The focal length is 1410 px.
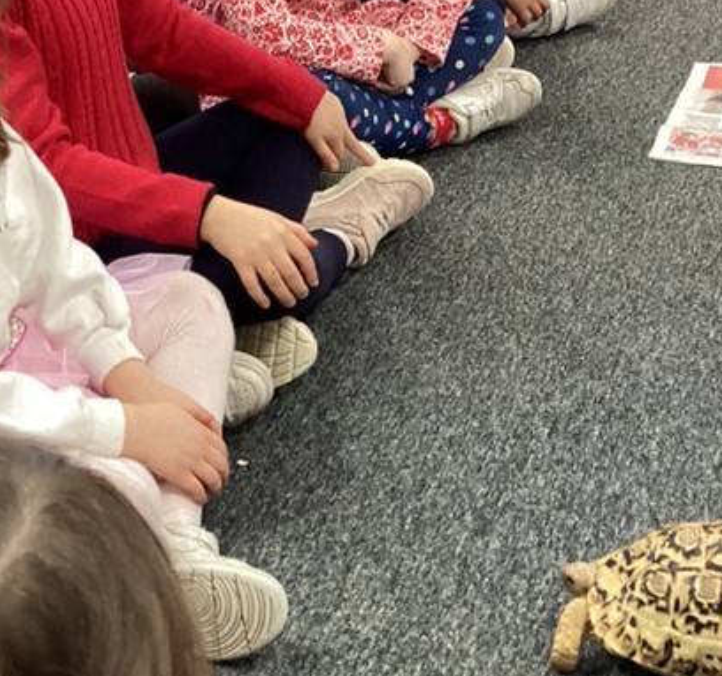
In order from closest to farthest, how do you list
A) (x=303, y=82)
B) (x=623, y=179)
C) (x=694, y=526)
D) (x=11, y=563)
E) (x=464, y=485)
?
1. (x=11, y=563)
2. (x=694, y=526)
3. (x=464, y=485)
4. (x=303, y=82)
5. (x=623, y=179)

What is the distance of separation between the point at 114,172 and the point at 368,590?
0.45m

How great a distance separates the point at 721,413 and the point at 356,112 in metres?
0.63

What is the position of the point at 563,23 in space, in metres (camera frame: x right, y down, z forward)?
(0.32, -0.49, 2.20)

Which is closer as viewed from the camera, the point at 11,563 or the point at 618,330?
the point at 11,563

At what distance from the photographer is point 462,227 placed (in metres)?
1.69

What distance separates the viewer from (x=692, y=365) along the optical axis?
1.40m

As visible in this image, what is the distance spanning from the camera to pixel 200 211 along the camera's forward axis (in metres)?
1.30

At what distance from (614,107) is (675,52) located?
0.23 m

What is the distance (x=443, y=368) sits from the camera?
1418mm

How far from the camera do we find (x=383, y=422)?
4.40 feet

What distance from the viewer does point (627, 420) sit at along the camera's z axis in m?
1.32

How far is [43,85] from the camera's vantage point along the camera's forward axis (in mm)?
1271

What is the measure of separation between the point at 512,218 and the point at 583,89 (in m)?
0.42

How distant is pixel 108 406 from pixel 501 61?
3.63 feet

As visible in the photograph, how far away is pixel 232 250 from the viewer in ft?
4.26

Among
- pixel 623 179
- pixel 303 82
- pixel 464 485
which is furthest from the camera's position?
pixel 623 179

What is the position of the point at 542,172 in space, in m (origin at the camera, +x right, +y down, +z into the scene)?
(0.23, -0.21, 1.81)

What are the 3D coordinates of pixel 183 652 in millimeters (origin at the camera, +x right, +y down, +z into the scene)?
(-64, 113, 510)

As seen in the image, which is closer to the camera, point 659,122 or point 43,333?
point 43,333

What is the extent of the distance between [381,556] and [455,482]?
12 centimetres

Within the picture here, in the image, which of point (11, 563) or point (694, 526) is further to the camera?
point (694, 526)

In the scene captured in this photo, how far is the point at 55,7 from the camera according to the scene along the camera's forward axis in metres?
1.27
